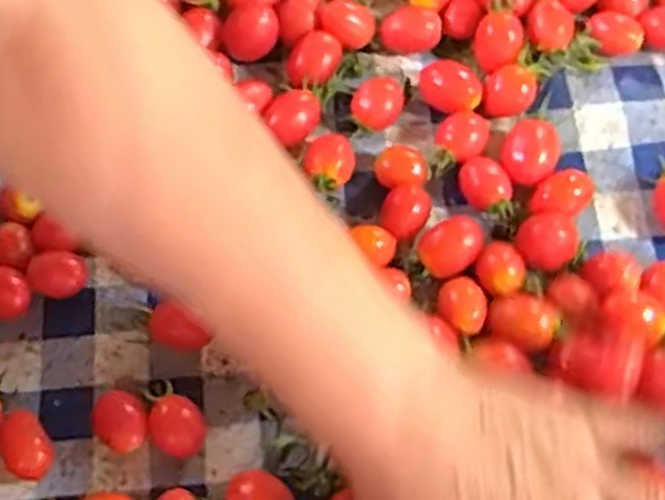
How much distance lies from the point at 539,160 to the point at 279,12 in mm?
155

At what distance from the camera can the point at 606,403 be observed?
0.36 metres

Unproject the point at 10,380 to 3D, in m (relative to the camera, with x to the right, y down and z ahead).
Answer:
(-0.147, 0.060, 0.396)

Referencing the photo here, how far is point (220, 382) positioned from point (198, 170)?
0.15m

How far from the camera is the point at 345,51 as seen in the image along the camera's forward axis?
0.47 meters

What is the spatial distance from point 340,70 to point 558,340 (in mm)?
181

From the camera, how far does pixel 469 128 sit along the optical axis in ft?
1.45

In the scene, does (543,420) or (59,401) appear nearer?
(543,420)

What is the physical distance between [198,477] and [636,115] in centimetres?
28.4

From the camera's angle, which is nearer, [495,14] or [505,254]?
[505,254]

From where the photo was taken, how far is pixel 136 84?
0.846 feet

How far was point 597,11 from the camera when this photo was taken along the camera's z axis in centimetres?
47.1

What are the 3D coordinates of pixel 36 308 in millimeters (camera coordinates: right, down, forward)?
(-140, 27, 411)

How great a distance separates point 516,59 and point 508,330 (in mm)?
148

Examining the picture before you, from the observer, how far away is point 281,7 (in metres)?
0.46

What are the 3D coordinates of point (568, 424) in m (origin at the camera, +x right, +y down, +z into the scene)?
(0.093, 0.069, 0.348)

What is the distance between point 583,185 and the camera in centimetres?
42.7

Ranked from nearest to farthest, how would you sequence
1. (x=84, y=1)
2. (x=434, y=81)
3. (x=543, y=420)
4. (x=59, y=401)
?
(x=84, y=1)
(x=543, y=420)
(x=59, y=401)
(x=434, y=81)

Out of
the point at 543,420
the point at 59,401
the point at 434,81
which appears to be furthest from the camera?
the point at 434,81

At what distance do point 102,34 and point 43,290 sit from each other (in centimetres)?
18.7

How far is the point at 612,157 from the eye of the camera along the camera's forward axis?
448 millimetres

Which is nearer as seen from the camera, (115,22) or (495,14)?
(115,22)

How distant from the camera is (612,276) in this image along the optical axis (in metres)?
0.40
